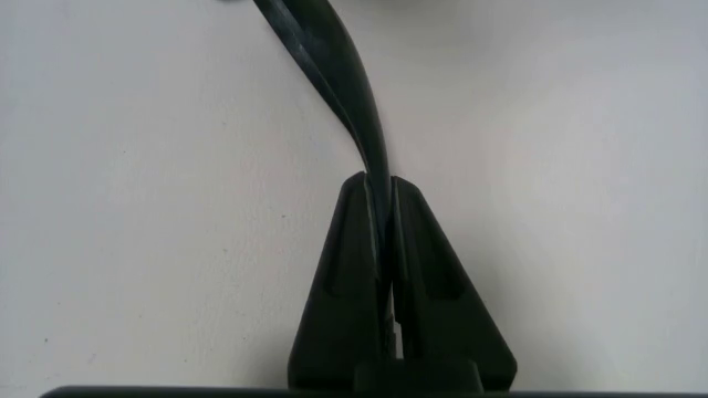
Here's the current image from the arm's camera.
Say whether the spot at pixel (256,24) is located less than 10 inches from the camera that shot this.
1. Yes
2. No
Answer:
1
